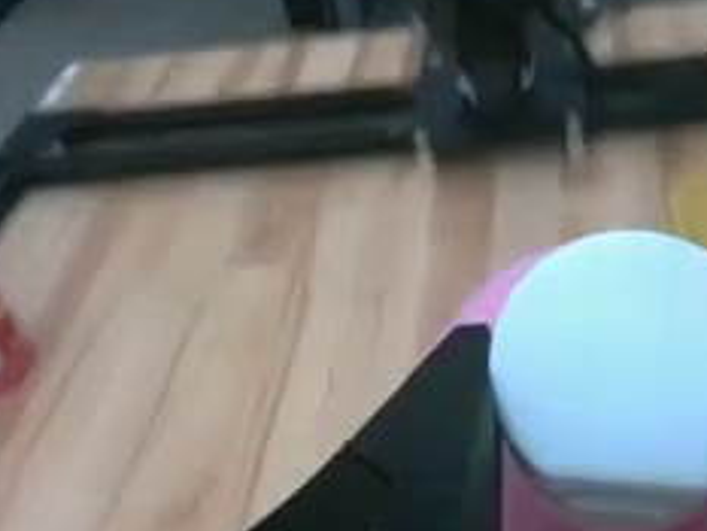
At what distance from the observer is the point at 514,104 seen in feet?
2.229

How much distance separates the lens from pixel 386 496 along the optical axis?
2.75 inches

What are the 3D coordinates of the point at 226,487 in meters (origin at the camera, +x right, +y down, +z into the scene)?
(-0.061, 0.111, 0.531)

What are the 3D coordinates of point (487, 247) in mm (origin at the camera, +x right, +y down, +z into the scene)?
(85, -12, 621)

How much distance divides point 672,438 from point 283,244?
595 mm

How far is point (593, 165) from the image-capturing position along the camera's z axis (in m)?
0.657

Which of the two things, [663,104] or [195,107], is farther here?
[195,107]

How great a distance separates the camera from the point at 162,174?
30.40 inches

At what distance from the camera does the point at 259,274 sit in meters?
0.656

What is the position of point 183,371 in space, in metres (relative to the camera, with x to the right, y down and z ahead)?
(-0.093, 0.060, 0.604)

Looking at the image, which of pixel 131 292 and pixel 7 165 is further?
pixel 7 165

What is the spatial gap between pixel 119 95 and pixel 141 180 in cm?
13.9

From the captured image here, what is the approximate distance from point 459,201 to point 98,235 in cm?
25.3

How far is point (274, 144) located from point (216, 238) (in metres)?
0.095

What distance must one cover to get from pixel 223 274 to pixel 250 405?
121 millimetres

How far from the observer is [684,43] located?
748 millimetres

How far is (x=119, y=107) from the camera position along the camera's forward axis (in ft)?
2.706

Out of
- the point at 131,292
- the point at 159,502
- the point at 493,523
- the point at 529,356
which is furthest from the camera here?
the point at 131,292

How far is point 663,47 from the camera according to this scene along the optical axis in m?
0.752

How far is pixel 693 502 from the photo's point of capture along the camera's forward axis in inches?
3.37

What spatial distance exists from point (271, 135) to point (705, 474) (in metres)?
0.688

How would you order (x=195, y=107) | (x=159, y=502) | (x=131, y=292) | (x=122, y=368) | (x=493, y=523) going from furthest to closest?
(x=195, y=107) > (x=131, y=292) > (x=122, y=368) > (x=159, y=502) > (x=493, y=523)

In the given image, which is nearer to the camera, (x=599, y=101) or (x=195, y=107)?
(x=599, y=101)
